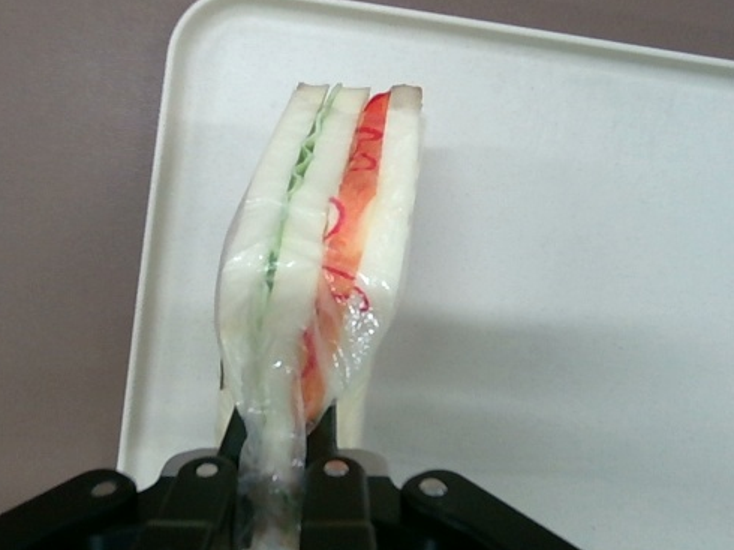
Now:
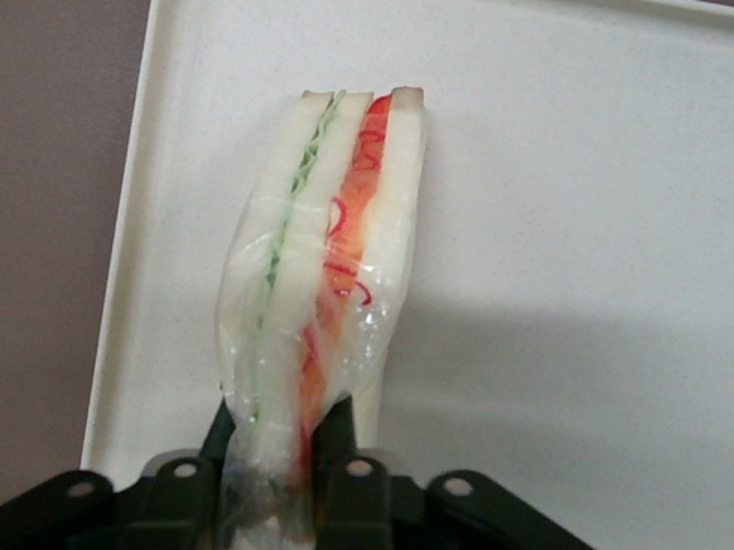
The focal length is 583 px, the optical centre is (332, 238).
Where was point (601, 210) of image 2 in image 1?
[547, 214]
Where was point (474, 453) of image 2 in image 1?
[452, 422]
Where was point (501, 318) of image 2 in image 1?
[469, 307]
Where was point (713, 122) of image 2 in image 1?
[633, 139]
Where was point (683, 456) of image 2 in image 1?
[623, 414]
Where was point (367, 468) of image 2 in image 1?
on the gripper
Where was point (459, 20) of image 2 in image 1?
[424, 61]
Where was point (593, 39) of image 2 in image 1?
[534, 75]
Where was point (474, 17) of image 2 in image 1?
[436, 59]
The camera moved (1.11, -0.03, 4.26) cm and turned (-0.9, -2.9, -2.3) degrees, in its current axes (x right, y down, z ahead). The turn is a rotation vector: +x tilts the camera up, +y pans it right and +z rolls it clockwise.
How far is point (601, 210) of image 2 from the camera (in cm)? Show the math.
Match in image 1: (547, 214)
Lens distortion: small
Corrected for the turn = (547, 214) rotated by (0.9, 2.9, 2.3) degrees = (582, 214)
Shift in x = 582 − 601 = -19 px
Pixels from centre = 582 − 332 = 250 px
Depth = (focal length × move right − pixels from centre × move ahead) ÷ shift = (583 × 1.11 − 250 × 4.26) ÷ (-19) = (647.13 − 1065) ÷ (-19) = -417.87 ÷ (-19) = 22.0 cm
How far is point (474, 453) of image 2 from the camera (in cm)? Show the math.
Match in image 1: (452, 422)
Lens distortion: small
Corrected for the turn = (452, 422) rotated by (0.9, 2.9, 2.3) degrees = (475, 419)
Shift in y = 419 − 453 = -34 px
Pixels from centre = 419 − 238 = 181 px
Depth = (focal length × move down − pixels from centre × move ahead) ÷ shift = (583 × (-0.03) − 181 × 4.26) ÷ (-34) = (-17.49 − 771.06) ÷ (-34) = -788.55 ÷ (-34) = 23.2 cm
